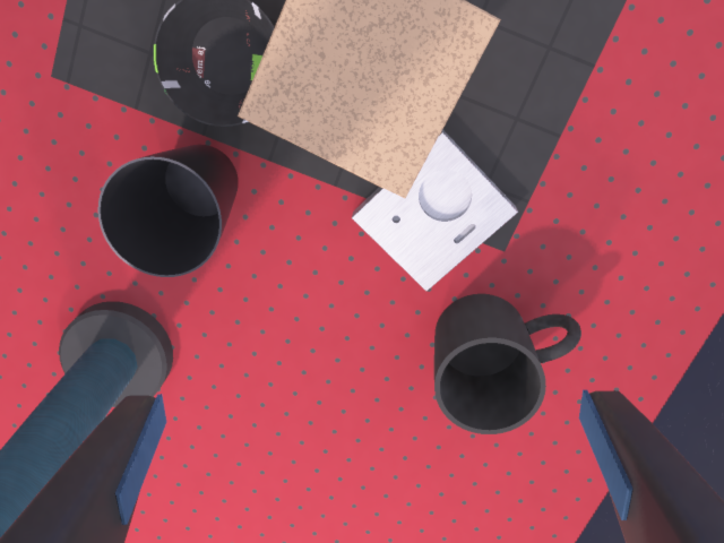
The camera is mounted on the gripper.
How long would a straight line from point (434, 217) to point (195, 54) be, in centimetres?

20.8

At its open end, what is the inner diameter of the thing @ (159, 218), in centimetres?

7.6

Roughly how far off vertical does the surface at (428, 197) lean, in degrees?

90

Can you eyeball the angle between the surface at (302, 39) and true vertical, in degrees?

90

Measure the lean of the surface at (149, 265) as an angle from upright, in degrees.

6

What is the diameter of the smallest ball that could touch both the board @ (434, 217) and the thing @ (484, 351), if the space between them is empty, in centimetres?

2.6

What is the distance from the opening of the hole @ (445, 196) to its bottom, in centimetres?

0.6

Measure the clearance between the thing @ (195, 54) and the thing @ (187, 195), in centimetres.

1.9

